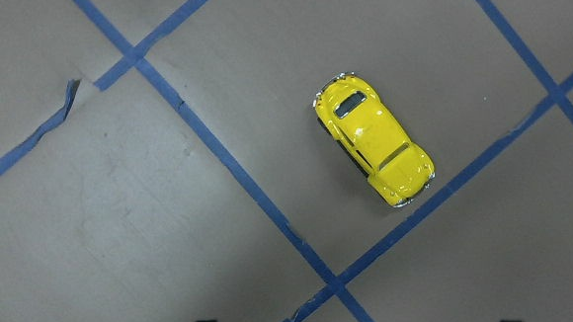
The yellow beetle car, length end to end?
11.0 centimeters, roughly.
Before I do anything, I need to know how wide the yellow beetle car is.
4.4 centimeters or so.
